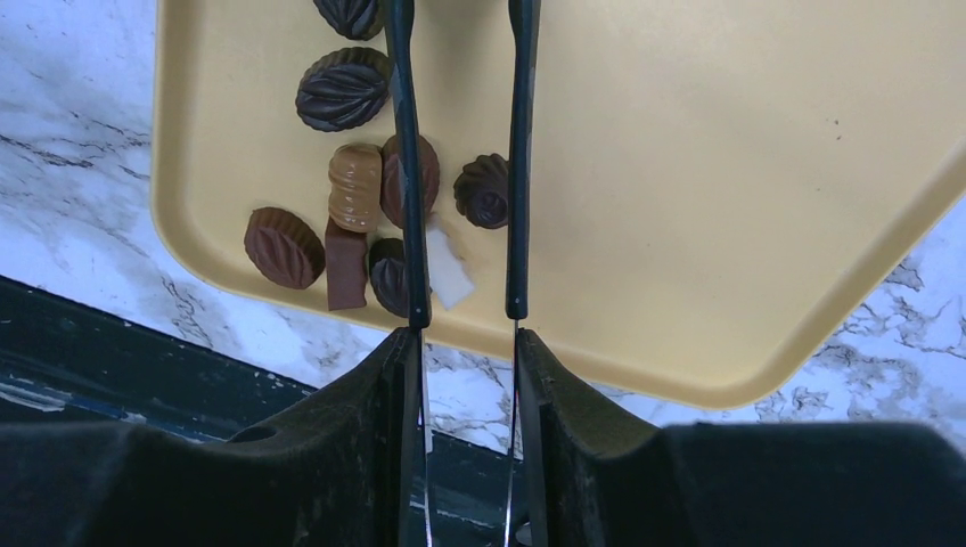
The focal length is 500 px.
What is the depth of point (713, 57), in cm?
17.9
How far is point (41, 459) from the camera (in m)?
0.032
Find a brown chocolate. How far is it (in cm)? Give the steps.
Pixel: (353, 165)
Edge pixels: (351, 230), (356, 144)
Apparent size = √((356 - 351)² + (230 - 144)²) = 86 px
Physical size ≈ 3.2 cm
Distance = focal length × physical size / apparent size = 500 × 3.2 / 86 = 18.6 cm
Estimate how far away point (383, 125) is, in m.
0.184
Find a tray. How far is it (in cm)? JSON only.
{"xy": [750, 153], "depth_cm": 20.1}
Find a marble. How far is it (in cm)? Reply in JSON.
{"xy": [82, 250], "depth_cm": 20.7}
